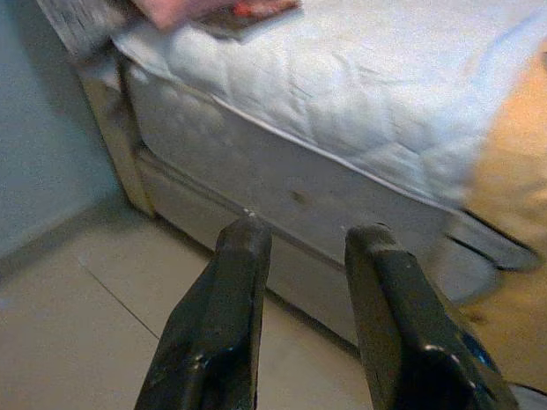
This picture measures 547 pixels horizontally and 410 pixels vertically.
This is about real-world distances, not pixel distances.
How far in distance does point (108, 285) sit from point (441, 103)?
0.918 m

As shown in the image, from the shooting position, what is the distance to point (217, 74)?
0.644 meters

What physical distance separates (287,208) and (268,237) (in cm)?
57.5

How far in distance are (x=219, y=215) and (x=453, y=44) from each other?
57.9 cm

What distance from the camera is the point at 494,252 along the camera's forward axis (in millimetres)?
420

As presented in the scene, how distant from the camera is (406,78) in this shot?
1.641 feet

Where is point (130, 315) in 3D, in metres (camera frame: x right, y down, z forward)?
(-0.363, 0.282, 0.918)

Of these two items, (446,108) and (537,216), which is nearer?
(537,216)

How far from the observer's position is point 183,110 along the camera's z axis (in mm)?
730

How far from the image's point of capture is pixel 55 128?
954 millimetres

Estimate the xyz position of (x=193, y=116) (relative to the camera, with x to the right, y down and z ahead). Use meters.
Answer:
(-0.159, -0.176, 0.716)

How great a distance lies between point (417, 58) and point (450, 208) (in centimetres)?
24.8

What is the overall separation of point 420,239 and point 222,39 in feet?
1.630

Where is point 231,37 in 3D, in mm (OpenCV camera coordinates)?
(-78, -310, 661)

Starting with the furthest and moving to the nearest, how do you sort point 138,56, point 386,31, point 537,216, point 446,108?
point 138,56, point 386,31, point 446,108, point 537,216

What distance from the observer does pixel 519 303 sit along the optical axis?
421 mm

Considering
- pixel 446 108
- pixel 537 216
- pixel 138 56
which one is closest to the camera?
pixel 537 216

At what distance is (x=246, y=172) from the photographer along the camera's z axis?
698mm

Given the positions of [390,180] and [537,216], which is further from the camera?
[390,180]

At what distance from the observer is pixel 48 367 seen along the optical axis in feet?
2.749

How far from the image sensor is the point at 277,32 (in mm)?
658

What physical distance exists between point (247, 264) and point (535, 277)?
0.448 meters

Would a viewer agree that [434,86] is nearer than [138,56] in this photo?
Yes
